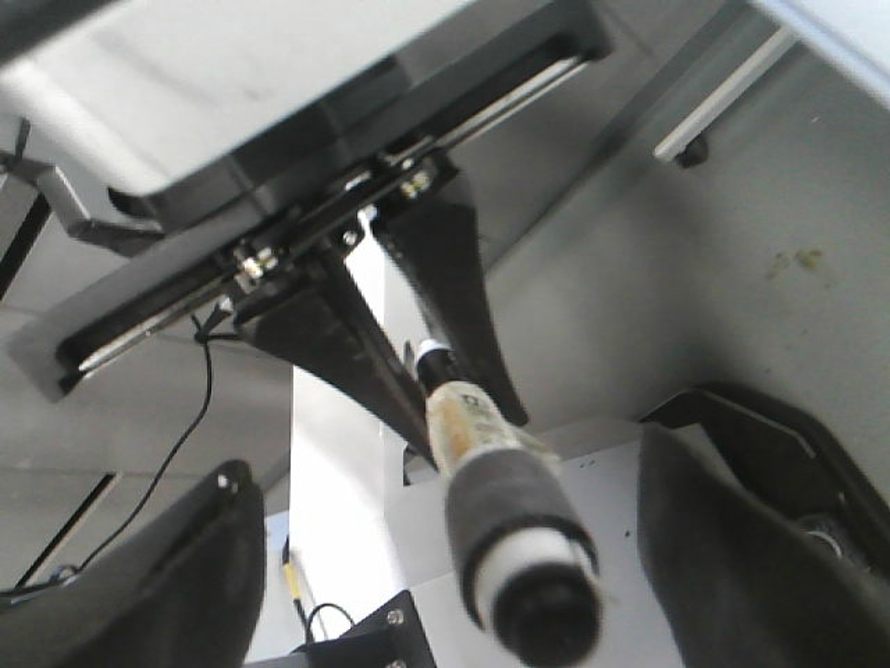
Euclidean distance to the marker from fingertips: 16 millimeters.
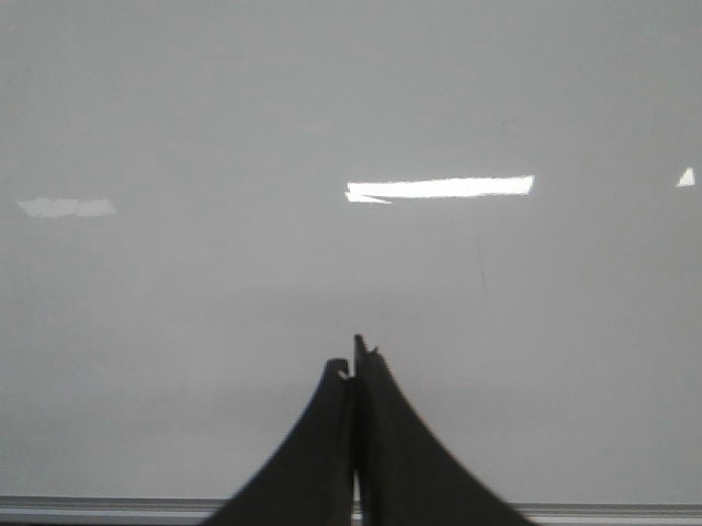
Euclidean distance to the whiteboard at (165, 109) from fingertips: 301 millimeters.
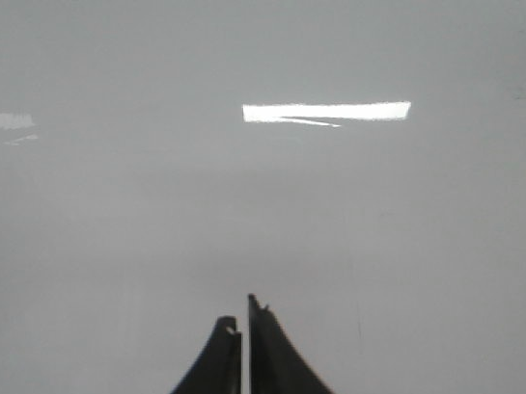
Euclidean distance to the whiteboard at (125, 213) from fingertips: 295 millimeters.
